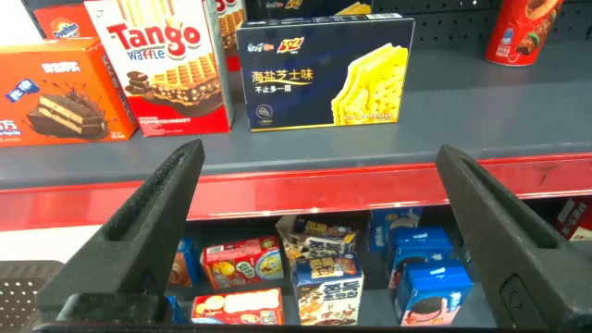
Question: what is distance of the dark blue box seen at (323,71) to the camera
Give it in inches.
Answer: ~10.5 in.

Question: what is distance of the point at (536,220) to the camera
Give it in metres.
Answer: ~0.085 m.

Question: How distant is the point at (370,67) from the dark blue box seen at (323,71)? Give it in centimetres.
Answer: ~4.2 cm.

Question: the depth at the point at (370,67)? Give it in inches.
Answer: ~10.5 in.

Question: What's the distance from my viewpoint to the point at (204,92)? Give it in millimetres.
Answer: ~275 mm.

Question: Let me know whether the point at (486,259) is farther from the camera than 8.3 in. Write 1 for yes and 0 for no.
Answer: 0

